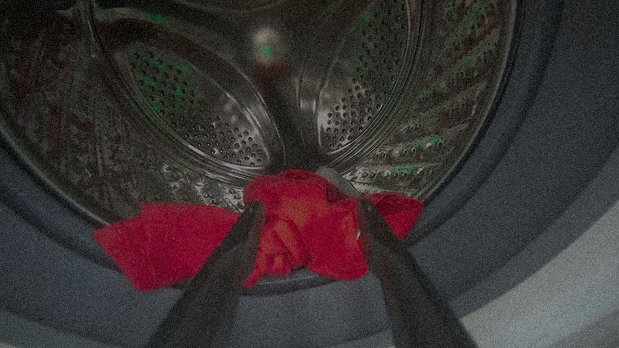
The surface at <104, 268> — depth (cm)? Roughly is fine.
17cm, roughly.
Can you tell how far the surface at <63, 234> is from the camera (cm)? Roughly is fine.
The depth is 17cm.
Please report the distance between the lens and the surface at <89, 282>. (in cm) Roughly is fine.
It's 16cm away.
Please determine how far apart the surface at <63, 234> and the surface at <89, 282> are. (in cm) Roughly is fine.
Around 4cm.
